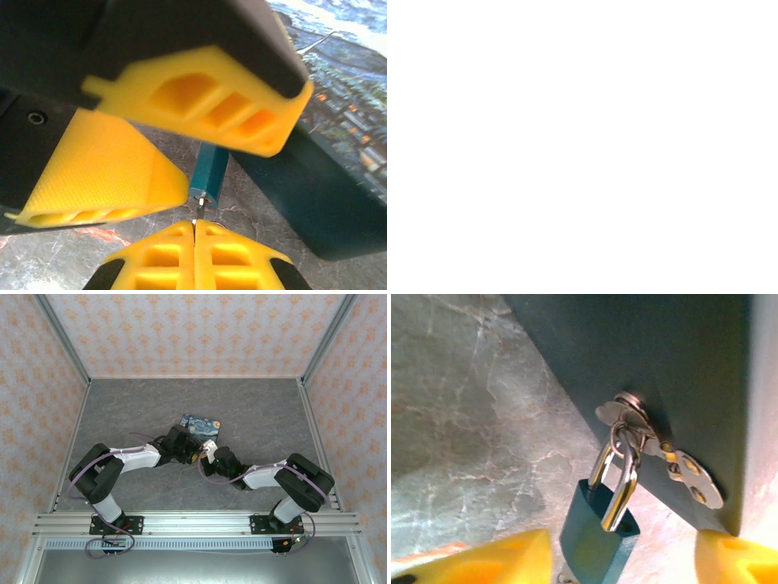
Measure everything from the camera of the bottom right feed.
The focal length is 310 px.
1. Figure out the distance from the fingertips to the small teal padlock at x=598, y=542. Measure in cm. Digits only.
0.8
